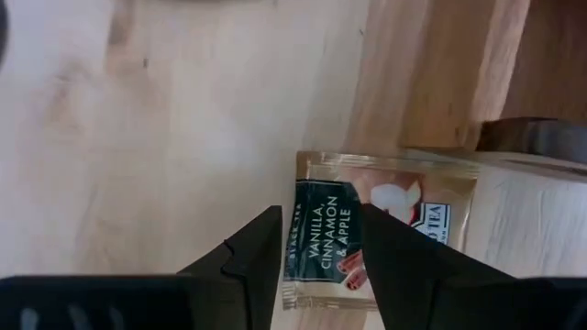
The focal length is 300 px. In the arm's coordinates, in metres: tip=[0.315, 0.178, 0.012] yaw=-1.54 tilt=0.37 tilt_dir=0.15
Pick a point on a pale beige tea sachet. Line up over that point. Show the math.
Pale beige tea sachet: at (323, 229)
Where the gripper would land: (321, 214)
Error right in the image: about 0.001 m
Error up in the image: about -0.006 m
Image right, in the arm's axes = (cos(yaw), sin(yaw)) = (cos(-1.54), sin(-1.54)) = (0.031, -1.000)
Image up, in the arm's axes = (-sin(yaw), cos(yaw)) = (1.000, 0.031)
Move = error right * image right + error up * image up = 0.001 * (0.031, -1.000) + (-0.006) * (1.000, 0.031) = (-0.006, -0.001) m
Target = tip + move = (0.315, 0.178) + (-0.006, -0.001) = (0.309, 0.177) m
Length of the move = sqrt((-0.006)^2 + (-0.001)^2) = 0.006 m
Lined up to begin with (within 0.02 m)? 0.006 < 0.02, so yes
